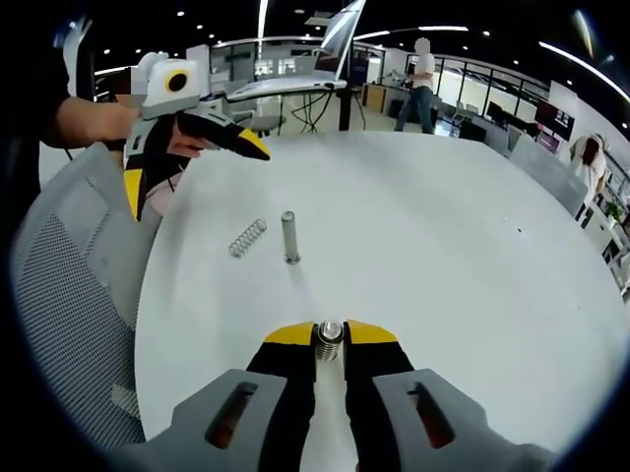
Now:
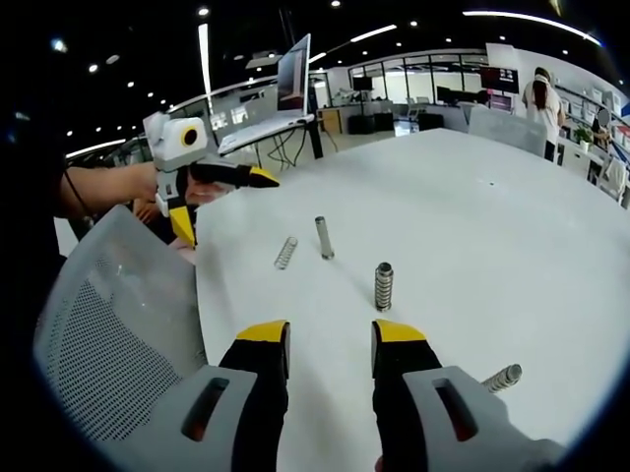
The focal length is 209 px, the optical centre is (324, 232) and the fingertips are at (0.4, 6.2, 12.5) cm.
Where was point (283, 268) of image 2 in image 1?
[237, 256]
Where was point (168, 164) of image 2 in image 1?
[149, 111]
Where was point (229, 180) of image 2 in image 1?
[216, 139]
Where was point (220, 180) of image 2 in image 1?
[206, 136]
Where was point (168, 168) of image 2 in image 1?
[148, 115]
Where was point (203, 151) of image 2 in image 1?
[193, 100]
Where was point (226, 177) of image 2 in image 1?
[214, 134]
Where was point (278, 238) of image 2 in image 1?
[247, 215]
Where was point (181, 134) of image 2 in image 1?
[167, 77]
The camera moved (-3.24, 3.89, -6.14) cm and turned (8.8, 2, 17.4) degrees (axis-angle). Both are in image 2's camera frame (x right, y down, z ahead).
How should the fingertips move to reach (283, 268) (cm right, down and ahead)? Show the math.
Same point in image 1: (237, 256)
Lens distortion: small
Corrected for the turn = (237, 256) rotated by (-8.8, -2, -17.4) degrees = (242, 317)
Disparity in y = 317 − 268 = 49 px
Pixels from centre = 317 − 232 = 85 px
Depth = (focal length × move down − pixels from centre × move ahead) / disparity = (209 × 3.89 − 85 × (-6.14)) / 49 = (813.01 − (-521.9)) / 49 = 1334.91 / 49 = 27.2 cm
Right of the camera ≈ -5.5 cm
Down from the camera ≈ 4.9 cm
From the fingertips = (right, down, depth) − fingertips = (-5.5, 4.9, 27.2) − (0.4, 6.2, 12.5) = (-5.9, -1.3, 14.7) cm
Between the fingers? no
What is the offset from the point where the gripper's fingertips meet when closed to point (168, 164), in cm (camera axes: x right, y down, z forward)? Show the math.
Same point in image 1: (149, 111)
Lens distortion: too large to triangulate
Depth by eye ≈ 19.1 cm
Right of the camera ≈ -18.8 cm
Down from the camera ≈ -8.2 cm
From the fingertips = (right, down, depth) − fingertips = (-18.8, -8.2, 19.1) − (0.4, 6.2, 12.5) = (-19.2, -14.4, 6.6) cm
Between the fingers? no
